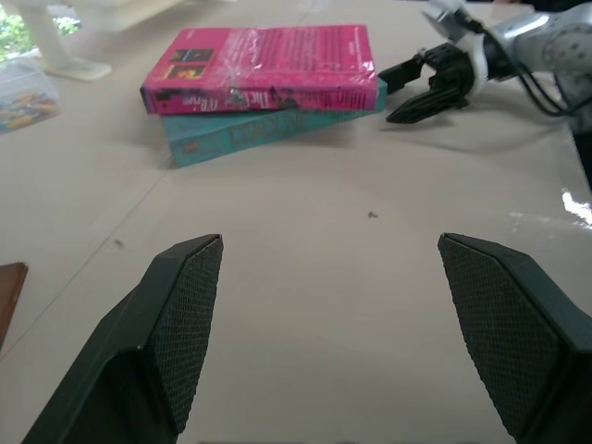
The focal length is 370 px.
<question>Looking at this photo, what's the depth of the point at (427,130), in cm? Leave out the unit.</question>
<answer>38.2</answer>
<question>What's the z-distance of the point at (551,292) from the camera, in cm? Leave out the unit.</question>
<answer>6.6</answer>
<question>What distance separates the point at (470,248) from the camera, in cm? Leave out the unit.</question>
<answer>8.6</answer>
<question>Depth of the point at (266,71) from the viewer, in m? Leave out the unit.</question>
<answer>0.360</answer>
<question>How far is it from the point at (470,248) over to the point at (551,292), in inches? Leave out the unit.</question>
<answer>0.9</answer>
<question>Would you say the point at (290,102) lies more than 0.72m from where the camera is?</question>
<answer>No.</answer>
